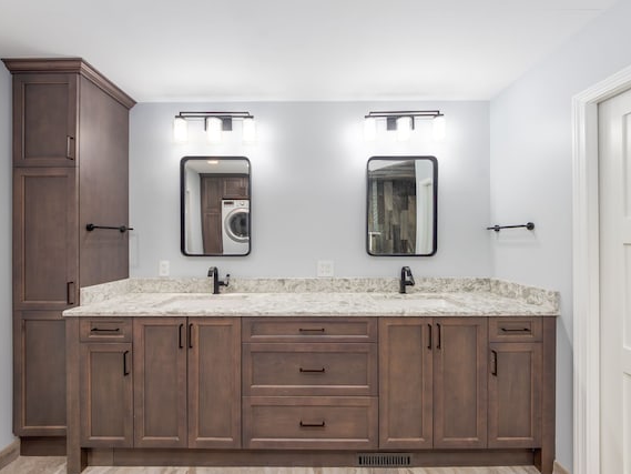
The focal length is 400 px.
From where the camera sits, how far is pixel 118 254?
2687mm

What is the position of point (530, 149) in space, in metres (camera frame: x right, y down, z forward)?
(1.28, -0.52, 2.37)

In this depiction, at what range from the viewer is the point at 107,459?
2222 mm

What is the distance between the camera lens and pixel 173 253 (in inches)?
113

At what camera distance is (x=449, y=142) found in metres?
2.87

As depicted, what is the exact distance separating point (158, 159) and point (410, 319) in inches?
81.2

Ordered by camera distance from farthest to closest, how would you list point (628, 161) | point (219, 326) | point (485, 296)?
point (485, 296)
point (219, 326)
point (628, 161)

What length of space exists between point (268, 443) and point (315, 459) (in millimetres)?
284

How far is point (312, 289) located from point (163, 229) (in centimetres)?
116

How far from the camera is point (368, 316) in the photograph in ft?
7.15

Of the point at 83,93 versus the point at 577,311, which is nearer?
the point at 577,311

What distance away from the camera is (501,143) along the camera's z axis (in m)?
2.71

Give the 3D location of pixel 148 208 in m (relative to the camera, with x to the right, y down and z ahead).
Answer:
(-1.21, -0.21, 2.85)

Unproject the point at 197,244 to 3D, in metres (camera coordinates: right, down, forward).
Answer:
(-0.85, 0.06, 2.85)

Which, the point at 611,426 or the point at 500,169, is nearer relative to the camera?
the point at 611,426

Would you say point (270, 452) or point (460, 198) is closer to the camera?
point (270, 452)

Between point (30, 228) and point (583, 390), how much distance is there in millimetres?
3059

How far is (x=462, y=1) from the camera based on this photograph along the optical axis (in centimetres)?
169

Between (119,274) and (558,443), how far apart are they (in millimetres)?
2830

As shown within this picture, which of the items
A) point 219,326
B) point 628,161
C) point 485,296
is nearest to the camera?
point 628,161

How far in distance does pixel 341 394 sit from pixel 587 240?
1.46 meters

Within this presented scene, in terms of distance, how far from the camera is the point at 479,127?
2.87 meters

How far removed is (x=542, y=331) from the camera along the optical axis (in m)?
2.15
